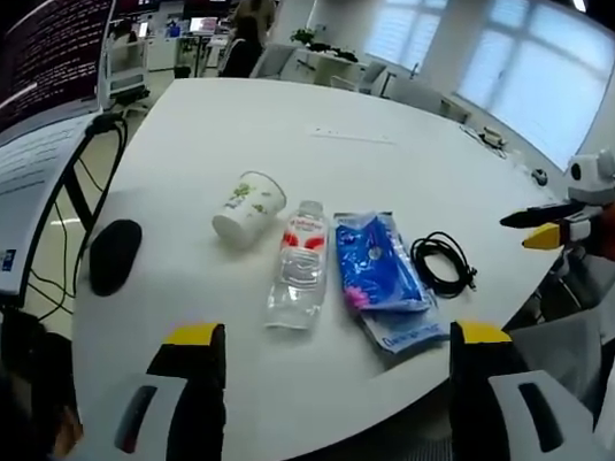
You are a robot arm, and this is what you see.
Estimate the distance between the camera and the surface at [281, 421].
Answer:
0.165 m, roughly.
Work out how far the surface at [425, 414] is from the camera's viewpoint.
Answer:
About 0.180 m.
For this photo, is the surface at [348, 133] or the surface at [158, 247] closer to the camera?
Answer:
The surface at [158, 247], it seems.
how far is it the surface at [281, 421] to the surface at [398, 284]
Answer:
About 0.189 m, straight-line.
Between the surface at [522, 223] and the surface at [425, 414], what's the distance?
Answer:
Close to 0.276 m.
